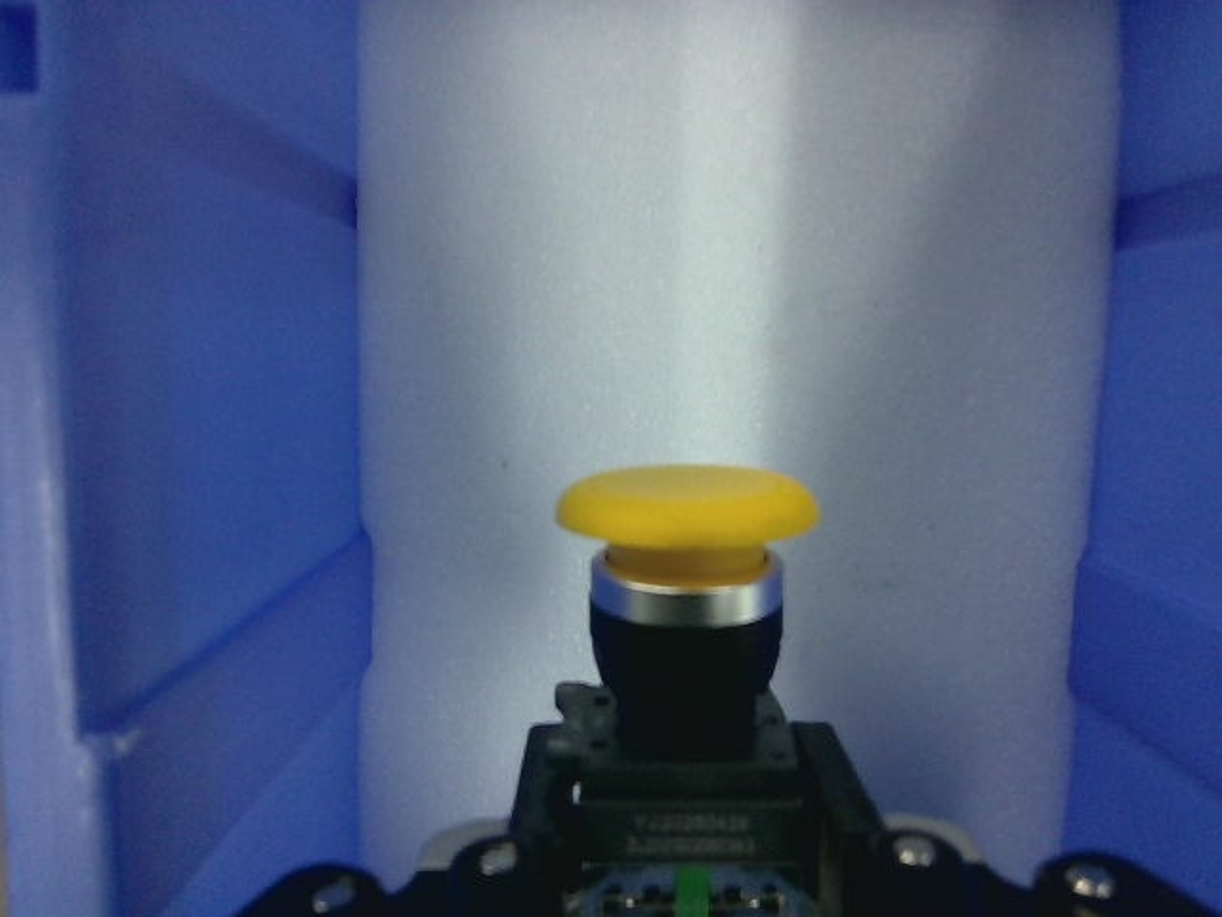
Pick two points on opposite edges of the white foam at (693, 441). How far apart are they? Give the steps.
Physical span ≈ 17.7 cm
Opposite edges: (363, 441), (1091, 441)
Span in pixels = 1091 − 363 = 728 px
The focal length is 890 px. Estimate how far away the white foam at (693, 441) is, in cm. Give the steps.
Depth = focal length × physical span ÷ span in pixels = 890 × 17.7 ÷ 728 = 21.6 cm
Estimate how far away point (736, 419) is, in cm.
21.7
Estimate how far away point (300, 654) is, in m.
0.178
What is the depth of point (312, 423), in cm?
18.5
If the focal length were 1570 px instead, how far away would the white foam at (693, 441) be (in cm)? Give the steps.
Depth = focal length × physical span ÷ span in pixels = 1570 × 17.7 ÷ 728 = 38.2 cm
